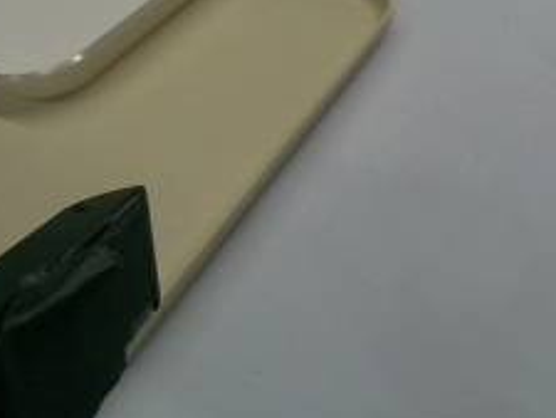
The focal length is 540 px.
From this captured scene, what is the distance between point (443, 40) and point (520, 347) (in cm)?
15.4

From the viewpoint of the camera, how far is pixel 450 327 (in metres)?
0.169

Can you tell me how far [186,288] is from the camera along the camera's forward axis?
19.4cm

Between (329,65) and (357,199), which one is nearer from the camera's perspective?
(357,199)

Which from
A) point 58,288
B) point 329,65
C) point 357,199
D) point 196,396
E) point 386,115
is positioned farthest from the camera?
point 329,65

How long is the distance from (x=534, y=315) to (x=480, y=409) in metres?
0.036

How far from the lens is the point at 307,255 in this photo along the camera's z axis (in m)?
0.192

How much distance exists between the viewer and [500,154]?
20.5 centimetres

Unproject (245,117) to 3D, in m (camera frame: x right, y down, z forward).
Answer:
(-0.013, -0.040, 0.236)

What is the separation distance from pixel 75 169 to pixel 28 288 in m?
0.175

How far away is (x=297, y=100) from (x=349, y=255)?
0.268 feet

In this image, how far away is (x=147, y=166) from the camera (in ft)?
0.744

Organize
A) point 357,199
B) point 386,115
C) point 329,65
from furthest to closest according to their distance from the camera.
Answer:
1. point 329,65
2. point 386,115
3. point 357,199

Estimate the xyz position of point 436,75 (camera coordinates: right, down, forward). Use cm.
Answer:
(7.3, -6.1, 23.6)

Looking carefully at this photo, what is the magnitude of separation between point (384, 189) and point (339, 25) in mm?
104

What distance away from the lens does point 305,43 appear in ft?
0.852

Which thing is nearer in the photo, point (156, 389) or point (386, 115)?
point (156, 389)

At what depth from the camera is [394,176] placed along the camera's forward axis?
20.6 centimetres

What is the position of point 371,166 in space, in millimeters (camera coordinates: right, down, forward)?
(38, -17, 210)

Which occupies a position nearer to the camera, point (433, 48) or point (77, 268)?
point (77, 268)

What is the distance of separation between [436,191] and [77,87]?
0.168m

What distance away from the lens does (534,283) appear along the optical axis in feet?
0.566

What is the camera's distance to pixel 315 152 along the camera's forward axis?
0.717 feet
